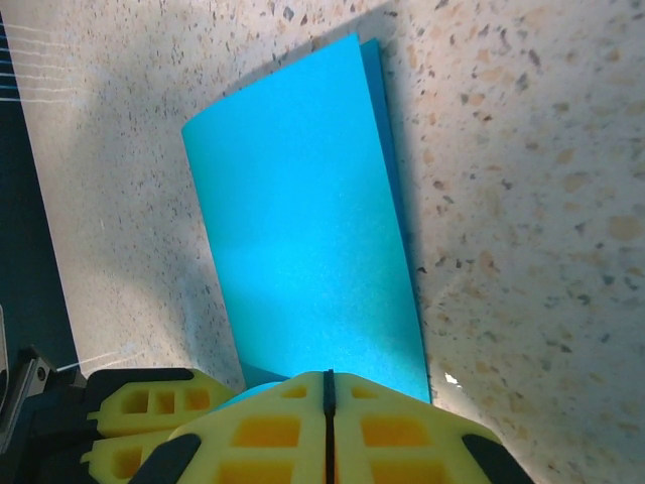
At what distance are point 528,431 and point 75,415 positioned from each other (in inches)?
5.78

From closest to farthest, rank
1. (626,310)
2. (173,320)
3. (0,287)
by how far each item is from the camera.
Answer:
(626,310) < (173,320) < (0,287)

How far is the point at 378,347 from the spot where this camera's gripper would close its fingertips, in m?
0.02

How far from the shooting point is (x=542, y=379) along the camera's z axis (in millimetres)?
77

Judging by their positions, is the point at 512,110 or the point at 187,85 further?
the point at 187,85

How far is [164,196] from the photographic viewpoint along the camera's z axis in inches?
8.19

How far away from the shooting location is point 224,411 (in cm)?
7.0

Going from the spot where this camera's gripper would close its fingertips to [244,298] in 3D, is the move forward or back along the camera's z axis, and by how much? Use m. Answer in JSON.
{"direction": "forward", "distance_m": 0.065}

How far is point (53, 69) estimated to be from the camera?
1.174 ft

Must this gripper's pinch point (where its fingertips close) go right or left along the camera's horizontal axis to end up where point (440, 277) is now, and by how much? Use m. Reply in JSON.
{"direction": "right", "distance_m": 0.025}

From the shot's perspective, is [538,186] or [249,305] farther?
[249,305]

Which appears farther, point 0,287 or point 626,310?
point 0,287

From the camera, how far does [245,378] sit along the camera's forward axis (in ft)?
0.56

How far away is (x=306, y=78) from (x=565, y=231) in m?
0.07

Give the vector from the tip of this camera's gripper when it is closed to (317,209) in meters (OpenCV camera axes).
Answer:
(-0.003, -0.045, 0.019)

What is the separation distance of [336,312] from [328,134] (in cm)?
5.1

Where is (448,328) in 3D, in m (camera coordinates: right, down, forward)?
(0.029, 0.019, 0.091)

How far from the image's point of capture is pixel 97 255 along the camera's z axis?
1.190ft

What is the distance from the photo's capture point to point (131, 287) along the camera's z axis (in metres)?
0.29

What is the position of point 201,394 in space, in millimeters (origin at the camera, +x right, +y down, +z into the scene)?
(-51, 62, 163)

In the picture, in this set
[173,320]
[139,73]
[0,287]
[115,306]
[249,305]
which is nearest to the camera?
[249,305]

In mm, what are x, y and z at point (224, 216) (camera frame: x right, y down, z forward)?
(-39, -12, 153)

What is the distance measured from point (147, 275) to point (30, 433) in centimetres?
13.1

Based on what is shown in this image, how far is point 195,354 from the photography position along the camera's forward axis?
0.710ft

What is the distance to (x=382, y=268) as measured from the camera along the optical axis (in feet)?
0.33

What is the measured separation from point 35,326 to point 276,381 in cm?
63.7

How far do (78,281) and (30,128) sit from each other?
9.50 inches
